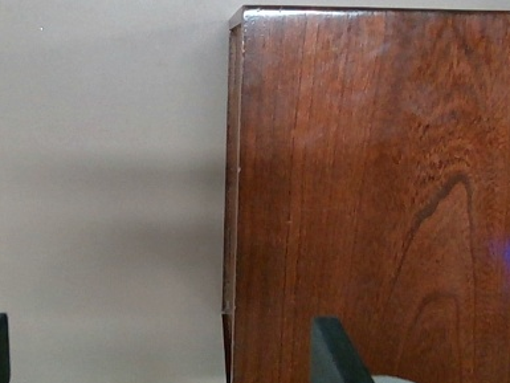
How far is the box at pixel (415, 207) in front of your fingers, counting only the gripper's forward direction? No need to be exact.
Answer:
200 millimetres
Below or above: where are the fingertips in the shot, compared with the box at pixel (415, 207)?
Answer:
Below
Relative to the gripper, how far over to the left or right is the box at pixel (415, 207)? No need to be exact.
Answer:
Right by 168 millimetres
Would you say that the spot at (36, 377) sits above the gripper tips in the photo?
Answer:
No
